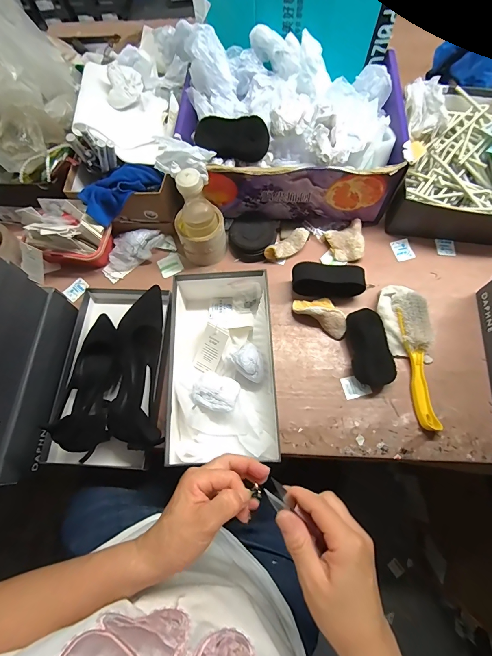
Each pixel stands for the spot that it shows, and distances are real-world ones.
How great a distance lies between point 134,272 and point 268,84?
1.465 ft

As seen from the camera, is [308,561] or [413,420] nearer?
[308,561]

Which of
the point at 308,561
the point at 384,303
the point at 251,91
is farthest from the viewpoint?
the point at 251,91

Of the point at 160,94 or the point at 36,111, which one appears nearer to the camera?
the point at 36,111

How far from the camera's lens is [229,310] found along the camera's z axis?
60.0cm

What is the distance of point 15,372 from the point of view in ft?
1.535

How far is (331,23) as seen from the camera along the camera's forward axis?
22.76 inches

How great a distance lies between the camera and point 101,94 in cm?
64.2

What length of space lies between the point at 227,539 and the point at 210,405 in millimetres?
188

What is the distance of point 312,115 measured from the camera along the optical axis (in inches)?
21.47

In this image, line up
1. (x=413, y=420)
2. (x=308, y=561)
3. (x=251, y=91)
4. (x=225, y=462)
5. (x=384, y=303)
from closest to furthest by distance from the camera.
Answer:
(x=308, y=561) < (x=225, y=462) < (x=413, y=420) < (x=384, y=303) < (x=251, y=91)

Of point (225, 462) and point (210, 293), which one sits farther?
point (210, 293)

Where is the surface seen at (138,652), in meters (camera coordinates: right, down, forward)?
(-0.076, 0.230, 0.228)

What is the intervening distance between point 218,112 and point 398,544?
4.238 ft

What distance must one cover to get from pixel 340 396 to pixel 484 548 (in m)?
0.575

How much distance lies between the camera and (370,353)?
0.515 meters

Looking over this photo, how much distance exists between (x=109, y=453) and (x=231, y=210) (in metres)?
0.499

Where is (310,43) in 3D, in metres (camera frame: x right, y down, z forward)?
(0.117, -0.512, 0.579)

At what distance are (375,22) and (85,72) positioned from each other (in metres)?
0.564

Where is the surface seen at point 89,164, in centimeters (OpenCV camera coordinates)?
(-29.2, -30.5, 60.0)

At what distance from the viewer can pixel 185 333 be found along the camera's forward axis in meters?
0.589

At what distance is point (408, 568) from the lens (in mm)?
1016

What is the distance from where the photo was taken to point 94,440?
1.481 feet
